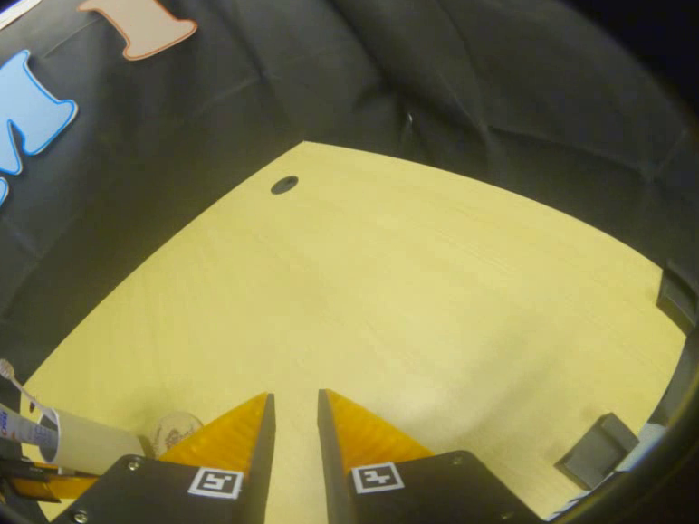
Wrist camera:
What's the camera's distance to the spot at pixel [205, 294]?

367 millimeters

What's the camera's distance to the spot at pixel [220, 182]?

583 millimeters

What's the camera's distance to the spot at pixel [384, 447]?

91 millimeters

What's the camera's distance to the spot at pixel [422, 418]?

184 millimeters

